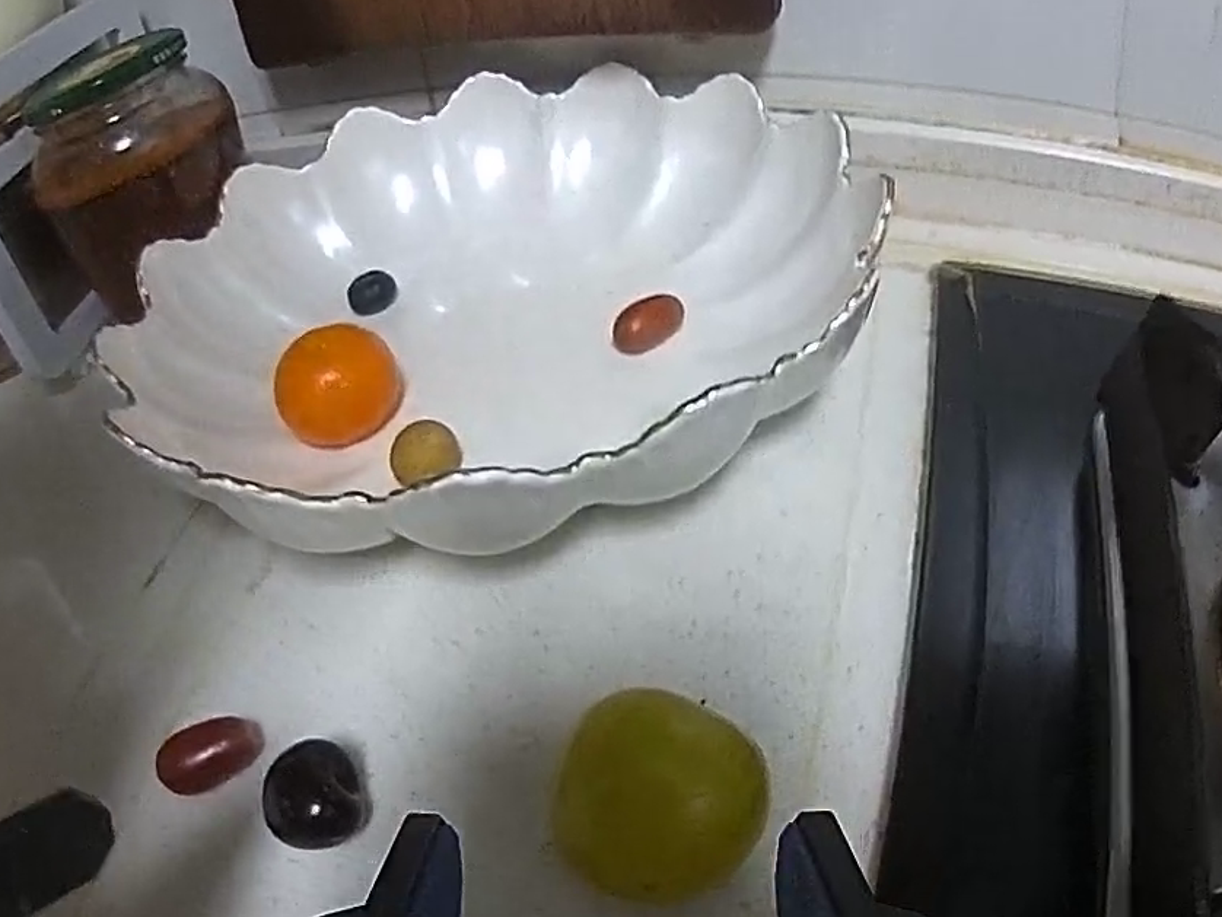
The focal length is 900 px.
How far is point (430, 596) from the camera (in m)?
0.272
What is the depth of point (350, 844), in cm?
22.2
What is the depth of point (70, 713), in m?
0.263
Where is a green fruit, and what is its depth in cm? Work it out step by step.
Location: (658, 785)
Edges: (628, 897), (693, 702)
Size in the image = √((693 - 628)² + (897 - 702)²) = 206 px
Real size ≈ 4.3 cm
Distance from the camera = focal length × real size / size in the image = 900 × 4.3 / 206 = 18.8 cm
